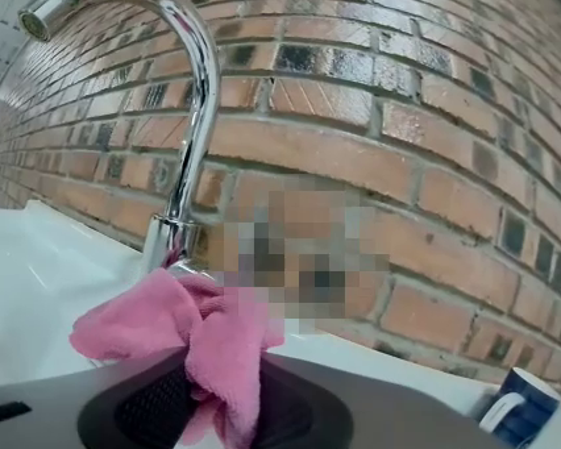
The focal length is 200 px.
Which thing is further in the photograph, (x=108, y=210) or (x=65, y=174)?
(x=65, y=174)

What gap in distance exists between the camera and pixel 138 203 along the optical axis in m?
0.228

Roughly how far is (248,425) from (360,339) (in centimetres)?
16.0

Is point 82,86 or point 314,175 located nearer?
point 314,175

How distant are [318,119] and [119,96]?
33.6cm

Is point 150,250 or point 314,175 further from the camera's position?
point 314,175

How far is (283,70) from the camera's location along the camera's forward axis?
0.221 meters

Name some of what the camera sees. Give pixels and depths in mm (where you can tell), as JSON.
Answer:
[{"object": "bunched pink cloth", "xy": [179, 325]}, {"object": "faucet", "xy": [203, 115], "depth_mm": 140}]

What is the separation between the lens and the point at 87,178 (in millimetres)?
246

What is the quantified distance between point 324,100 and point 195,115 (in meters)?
0.146

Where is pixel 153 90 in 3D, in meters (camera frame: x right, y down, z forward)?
(-0.180, -0.219, 0.241)

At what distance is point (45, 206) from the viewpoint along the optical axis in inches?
9.94

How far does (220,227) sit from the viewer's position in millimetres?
214

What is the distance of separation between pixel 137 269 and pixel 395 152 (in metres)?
0.320

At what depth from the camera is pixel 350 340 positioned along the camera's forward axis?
0.193 m

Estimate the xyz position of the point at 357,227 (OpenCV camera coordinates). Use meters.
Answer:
(0.076, 0.002, 0.201)

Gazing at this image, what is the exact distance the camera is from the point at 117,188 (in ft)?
0.770

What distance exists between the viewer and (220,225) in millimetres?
215
